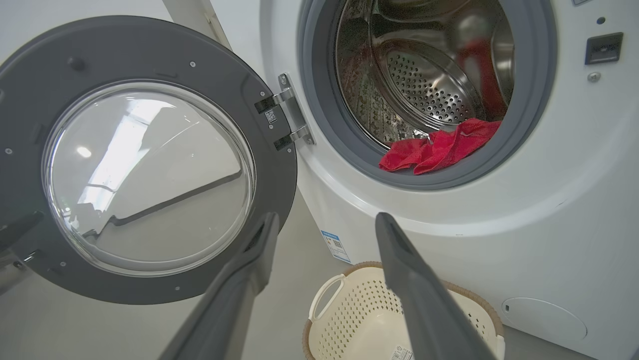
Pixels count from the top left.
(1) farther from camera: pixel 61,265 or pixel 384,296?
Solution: Of the two, pixel 61,265 and pixel 384,296, the farther is pixel 384,296.
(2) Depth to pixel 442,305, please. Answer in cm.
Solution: Looking through the camera, pixel 442,305 is about 6.0 cm away.
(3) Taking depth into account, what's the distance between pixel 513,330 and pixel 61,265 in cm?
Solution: Between pixel 513,330 and pixel 61,265, the distance is 71.5 cm.
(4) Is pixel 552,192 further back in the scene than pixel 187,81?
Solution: nope
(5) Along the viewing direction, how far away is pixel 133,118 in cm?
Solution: The camera sees pixel 133,118 at a depth of 33.4 cm.
